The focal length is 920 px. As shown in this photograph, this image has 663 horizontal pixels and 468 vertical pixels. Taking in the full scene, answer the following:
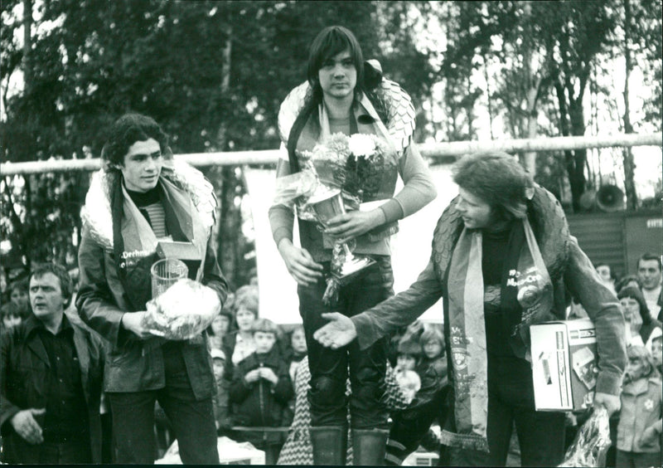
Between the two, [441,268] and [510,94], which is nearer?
[441,268]

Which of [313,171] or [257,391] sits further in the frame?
[257,391]

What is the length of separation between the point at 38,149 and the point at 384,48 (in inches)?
143

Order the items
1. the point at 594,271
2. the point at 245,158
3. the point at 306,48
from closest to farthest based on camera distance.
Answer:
the point at 594,271, the point at 245,158, the point at 306,48

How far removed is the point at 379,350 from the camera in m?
3.57

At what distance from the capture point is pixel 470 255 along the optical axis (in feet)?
11.0

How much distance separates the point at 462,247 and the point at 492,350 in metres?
0.39

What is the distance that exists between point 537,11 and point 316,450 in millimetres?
3693

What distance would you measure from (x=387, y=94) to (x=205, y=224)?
3.03 ft

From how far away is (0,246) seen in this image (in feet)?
17.9

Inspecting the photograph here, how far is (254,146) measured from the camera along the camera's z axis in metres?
9.11

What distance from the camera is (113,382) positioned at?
11.4 feet

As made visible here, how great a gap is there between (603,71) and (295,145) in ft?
7.35

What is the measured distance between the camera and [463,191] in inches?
130

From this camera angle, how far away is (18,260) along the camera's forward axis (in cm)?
558

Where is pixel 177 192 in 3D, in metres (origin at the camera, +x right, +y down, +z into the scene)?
(-0.62, -0.17, 3.72)

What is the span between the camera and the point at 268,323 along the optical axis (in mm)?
5652

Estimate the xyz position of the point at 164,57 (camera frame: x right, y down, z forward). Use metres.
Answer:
(-1.40, -1.47, 7.66)

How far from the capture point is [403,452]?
3.87 m

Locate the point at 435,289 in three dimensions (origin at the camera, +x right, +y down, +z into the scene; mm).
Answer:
(396, 210, 3494)

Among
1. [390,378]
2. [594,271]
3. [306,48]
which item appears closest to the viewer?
[594,271]

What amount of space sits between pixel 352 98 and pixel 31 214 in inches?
109

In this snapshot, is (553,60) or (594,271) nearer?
(594,271)
